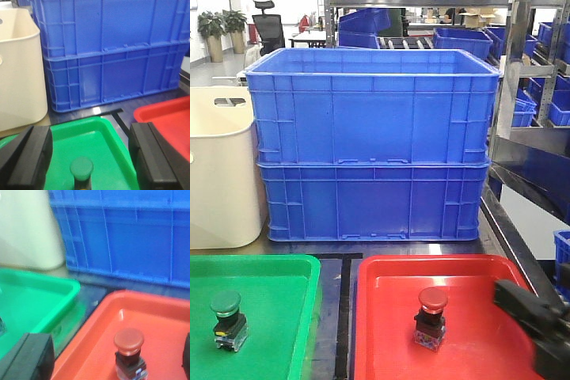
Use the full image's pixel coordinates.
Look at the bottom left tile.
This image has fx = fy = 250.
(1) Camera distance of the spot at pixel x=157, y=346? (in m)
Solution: The camera sees the spot at pixel x=157, y=346 at a depth of 0.388 m.
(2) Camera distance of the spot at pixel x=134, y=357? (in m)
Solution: The camera sees the spot at pixel x=134, y=357 at a depth of 0.311 m.
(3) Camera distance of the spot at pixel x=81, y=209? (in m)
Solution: The camera sees the spot at pixel x=81, y=209 at a depth of 0.524 m.
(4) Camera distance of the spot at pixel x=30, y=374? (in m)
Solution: The camera sees the spot at pixel x=30, y=374 at a depth of 0.088 m.
